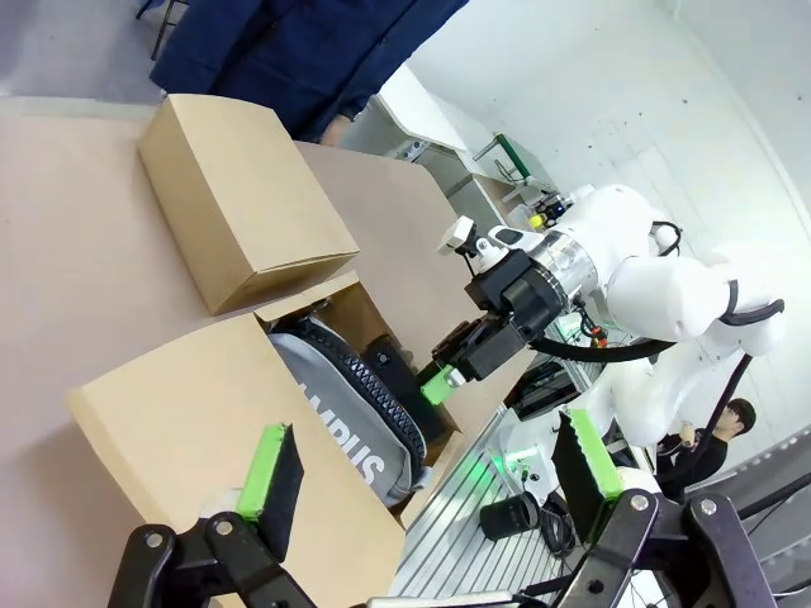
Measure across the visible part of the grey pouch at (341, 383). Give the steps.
True size: about 19.7 cm
Endpoints: (298, 321), (415, 489)
Apparent size = sqrt((415 - 298)^2 + (489 - 321)^2) = 205 px
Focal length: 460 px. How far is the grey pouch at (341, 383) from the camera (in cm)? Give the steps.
Depth = focal length * true size / apparent size = 460 * 19.7 / 205 = 44.2 cm
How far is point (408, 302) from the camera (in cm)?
77.8
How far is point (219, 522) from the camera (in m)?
0.089
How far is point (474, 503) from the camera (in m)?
0.865
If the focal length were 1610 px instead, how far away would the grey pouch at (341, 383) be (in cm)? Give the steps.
Depth = focal length * true size / apparent size = 1610 * 19.7 / 205 = 154.7 cm
